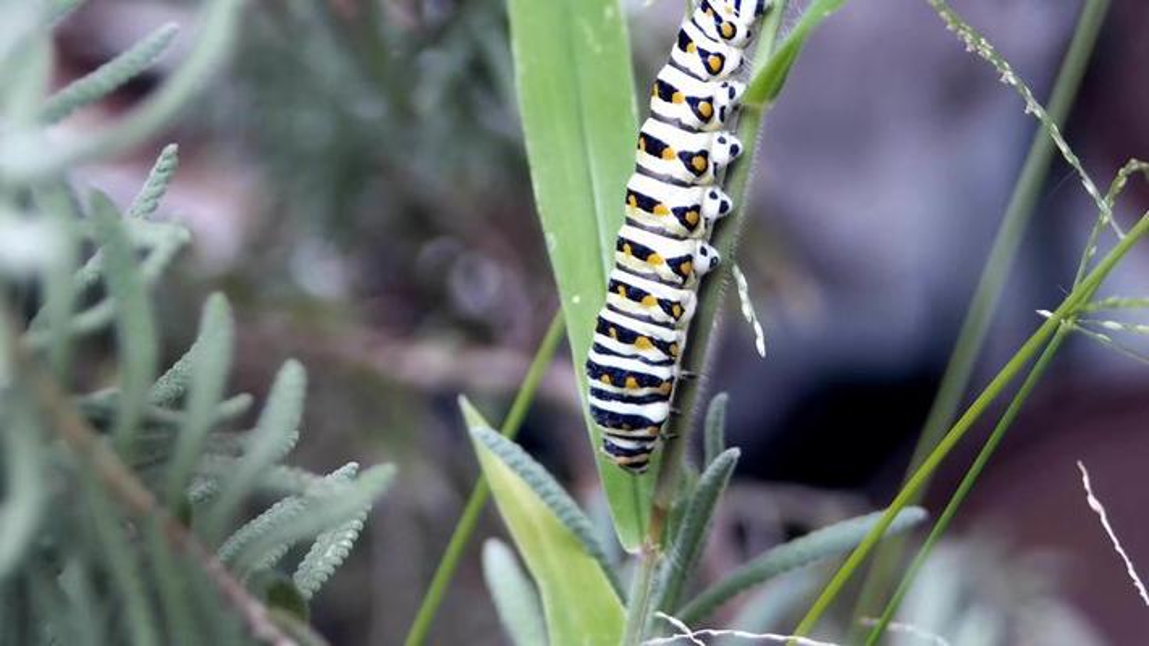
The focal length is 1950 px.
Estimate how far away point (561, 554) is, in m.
0.229
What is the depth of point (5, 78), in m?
0.157
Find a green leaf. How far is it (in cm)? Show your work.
Pixel: (128, 315)
Opposite edges: (105, 196), (128, 444)
Size in pixels = sqrt((128 - 105)**2 + (444 - 196)**2) = 249 px
Real size ~ 2.1 cm
Depth = focal length * real size / size in pixels = 1950 * 2.1 / 249 = 16.4 cm
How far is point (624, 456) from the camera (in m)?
0.231
